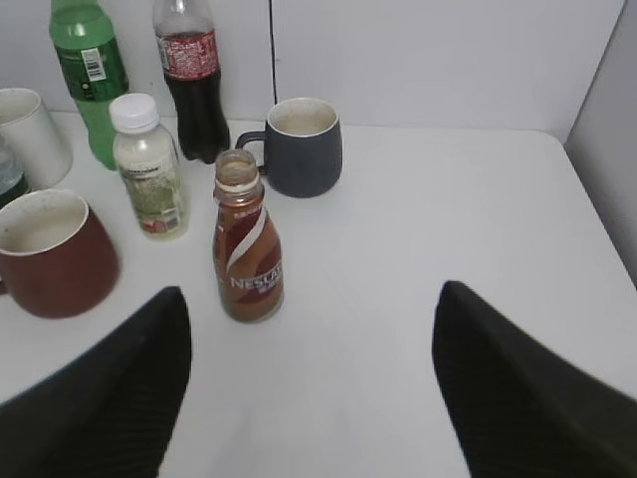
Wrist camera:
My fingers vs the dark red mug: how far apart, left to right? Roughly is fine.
left by 0.19 m
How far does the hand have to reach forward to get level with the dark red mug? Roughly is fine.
about 0.24 m
